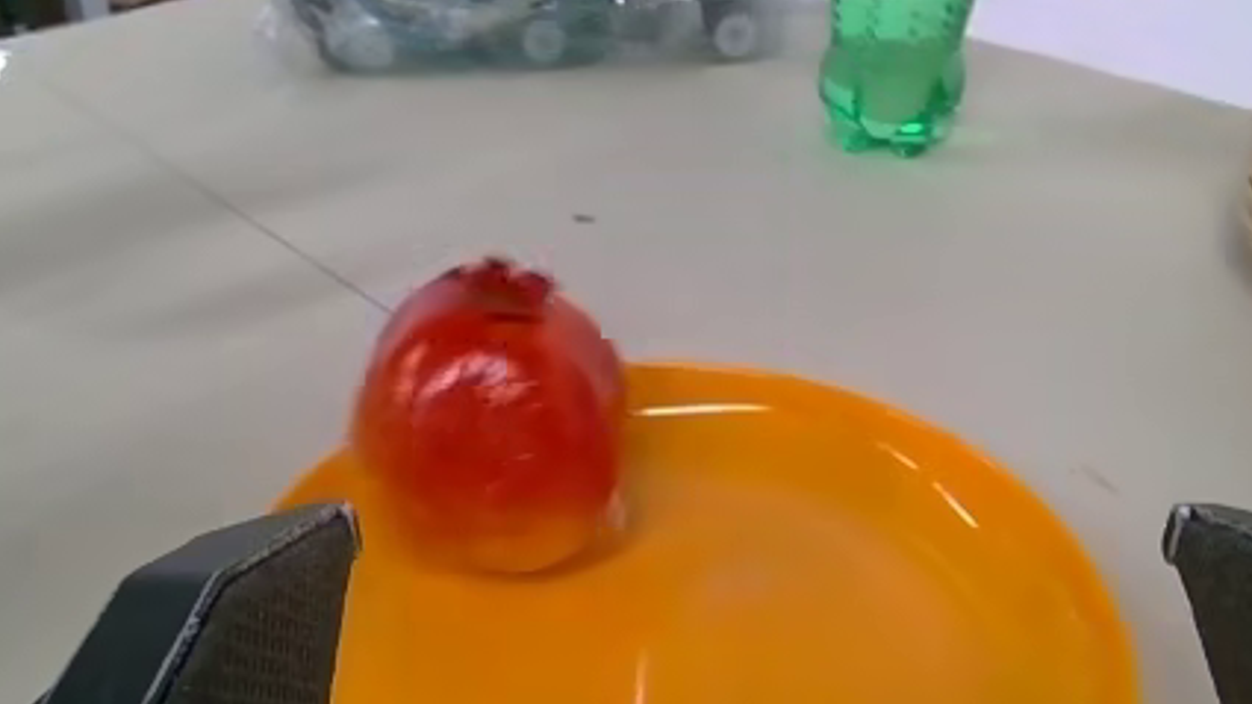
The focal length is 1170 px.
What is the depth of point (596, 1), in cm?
62.5
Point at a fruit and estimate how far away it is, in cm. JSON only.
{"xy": [493, 399], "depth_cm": 27.1}
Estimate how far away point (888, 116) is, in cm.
52.6
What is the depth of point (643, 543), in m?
0.294
